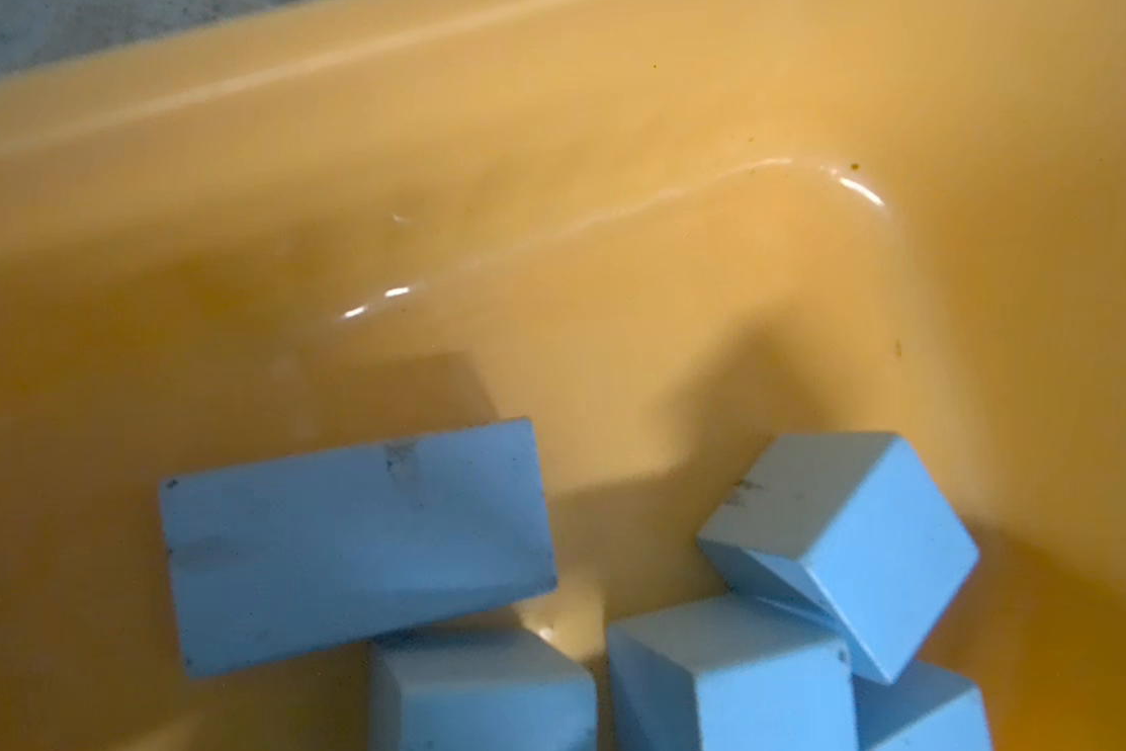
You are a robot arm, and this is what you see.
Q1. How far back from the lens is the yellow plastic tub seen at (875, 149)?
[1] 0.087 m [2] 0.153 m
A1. 2

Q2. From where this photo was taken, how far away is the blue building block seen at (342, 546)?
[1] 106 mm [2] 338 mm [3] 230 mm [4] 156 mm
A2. 1

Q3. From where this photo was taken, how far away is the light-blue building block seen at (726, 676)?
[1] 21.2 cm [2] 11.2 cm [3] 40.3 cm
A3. 2

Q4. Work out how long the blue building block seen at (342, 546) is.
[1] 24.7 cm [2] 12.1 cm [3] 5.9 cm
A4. 3

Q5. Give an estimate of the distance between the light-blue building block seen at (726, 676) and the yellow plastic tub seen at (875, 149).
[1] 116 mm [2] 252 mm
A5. 1

